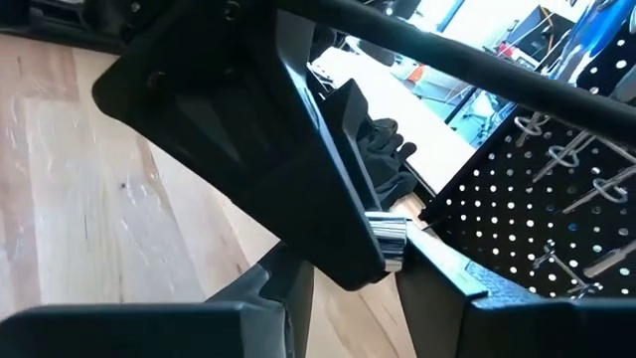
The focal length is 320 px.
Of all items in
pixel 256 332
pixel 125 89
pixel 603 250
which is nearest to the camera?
pixel 256 332

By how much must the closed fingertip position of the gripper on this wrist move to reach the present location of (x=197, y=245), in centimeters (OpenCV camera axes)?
(-11.3, 3.3, 15.0)

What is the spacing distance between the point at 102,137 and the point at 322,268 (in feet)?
0.995

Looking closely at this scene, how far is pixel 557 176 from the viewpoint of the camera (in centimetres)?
30.0

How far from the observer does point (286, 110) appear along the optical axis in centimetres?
7.9

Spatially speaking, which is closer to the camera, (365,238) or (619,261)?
(365,238)

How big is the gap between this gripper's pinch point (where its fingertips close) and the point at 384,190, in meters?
0.306

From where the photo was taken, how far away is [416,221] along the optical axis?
426mm

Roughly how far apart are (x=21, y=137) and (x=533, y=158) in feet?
1.489

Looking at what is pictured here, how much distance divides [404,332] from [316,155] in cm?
27.0

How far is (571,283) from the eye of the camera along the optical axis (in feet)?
1.004

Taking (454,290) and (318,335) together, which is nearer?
(454,290)

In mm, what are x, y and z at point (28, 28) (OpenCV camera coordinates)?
(-314, -162, 339)

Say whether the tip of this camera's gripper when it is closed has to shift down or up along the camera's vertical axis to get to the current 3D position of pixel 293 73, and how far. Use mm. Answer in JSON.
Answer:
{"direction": "up", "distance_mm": 46}

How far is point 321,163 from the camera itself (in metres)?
0.079

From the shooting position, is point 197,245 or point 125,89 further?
point 197,245

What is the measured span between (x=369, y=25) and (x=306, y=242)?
0.168ft

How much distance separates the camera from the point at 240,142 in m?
0.084

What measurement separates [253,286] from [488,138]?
34.6cm

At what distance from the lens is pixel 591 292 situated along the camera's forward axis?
0.295 meters

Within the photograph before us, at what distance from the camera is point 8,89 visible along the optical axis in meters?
0.286

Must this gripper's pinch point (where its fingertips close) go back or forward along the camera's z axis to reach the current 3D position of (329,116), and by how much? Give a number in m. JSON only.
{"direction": "forward", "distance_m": 0.020}

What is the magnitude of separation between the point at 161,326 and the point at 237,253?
24.7 centimetres

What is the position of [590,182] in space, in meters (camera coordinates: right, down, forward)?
(0.233, 0.001, 0.278)

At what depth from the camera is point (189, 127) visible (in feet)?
0.278

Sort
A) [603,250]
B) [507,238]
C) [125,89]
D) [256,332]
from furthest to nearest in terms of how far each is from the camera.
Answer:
[507,238] > [603,250] > [125,89] > [256,332]

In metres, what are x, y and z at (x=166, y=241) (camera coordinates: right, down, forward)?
(-0.123, 0.047, 0.249)
